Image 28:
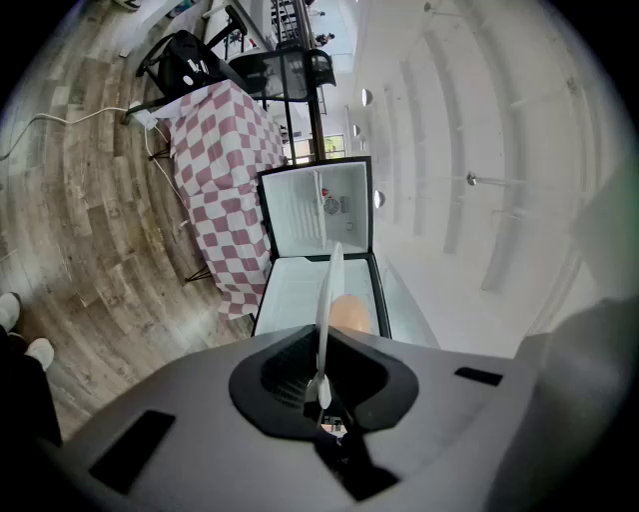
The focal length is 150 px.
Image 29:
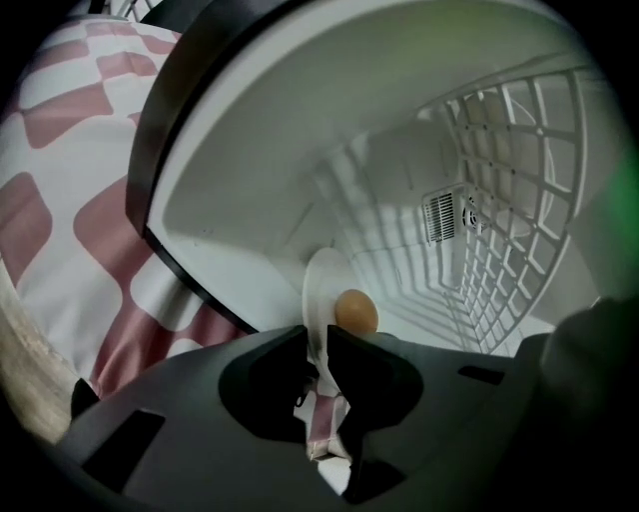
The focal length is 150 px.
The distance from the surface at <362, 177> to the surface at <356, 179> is 0.9 cm.
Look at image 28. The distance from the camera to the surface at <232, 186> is 48.8 cm.
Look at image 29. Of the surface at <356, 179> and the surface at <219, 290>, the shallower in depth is the surface at <219, 290>.
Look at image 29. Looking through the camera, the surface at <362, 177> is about 19.6 cm away.
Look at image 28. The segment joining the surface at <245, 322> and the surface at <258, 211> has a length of 142.0 cm.
